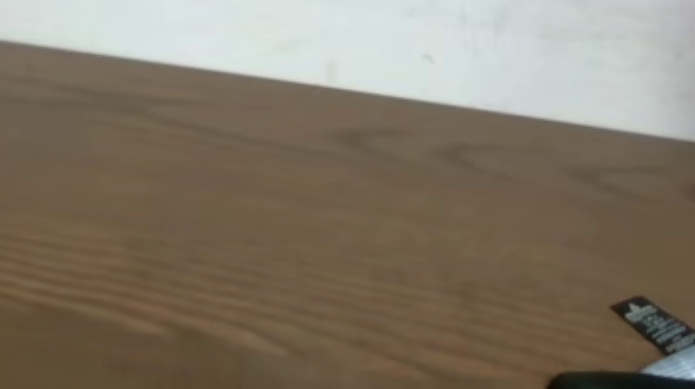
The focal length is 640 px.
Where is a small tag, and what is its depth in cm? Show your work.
Location: (651, 319)
Edge pixels: (630, 300), (686, 348)
Size in the image = sqrt((686 - 630)^2 + (348 - 300)^2) = 74 px
True size: about 4.1 cm
Distance = focal length * true size / size in the image = 640 * 4.1 / 74 = 35.5 cm
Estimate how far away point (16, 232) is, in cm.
38.8
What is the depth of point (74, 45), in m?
0.63
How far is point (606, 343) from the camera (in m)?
0.36
